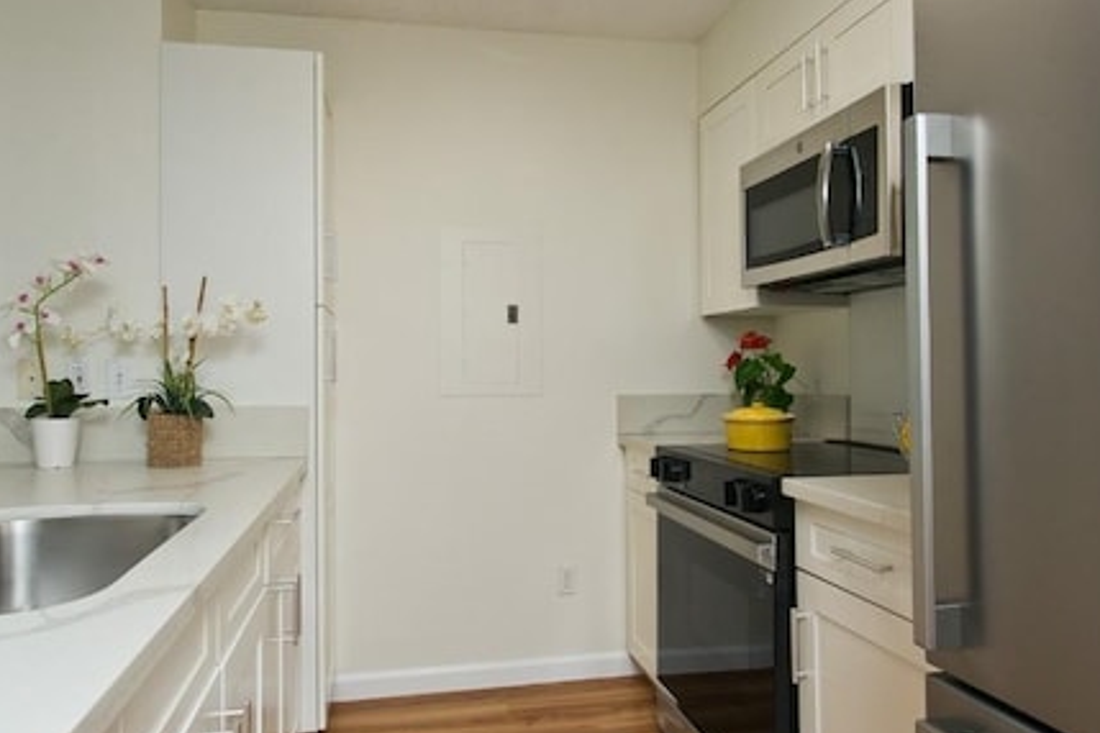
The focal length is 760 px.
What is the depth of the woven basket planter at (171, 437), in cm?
204.5
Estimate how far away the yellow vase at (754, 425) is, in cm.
221.1
